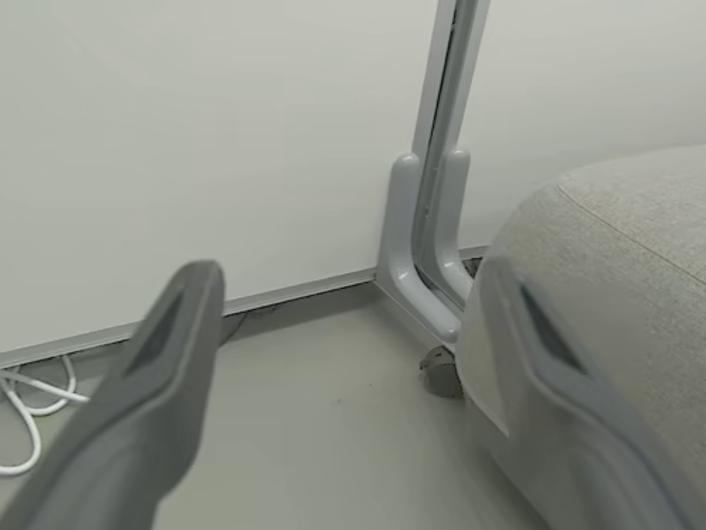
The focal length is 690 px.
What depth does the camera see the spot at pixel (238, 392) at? 31.6 in
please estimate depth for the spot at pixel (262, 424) 30.0 in
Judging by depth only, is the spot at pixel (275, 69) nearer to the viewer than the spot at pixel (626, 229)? No
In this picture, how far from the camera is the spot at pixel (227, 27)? 25.0 in
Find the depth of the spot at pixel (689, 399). 17.7 in
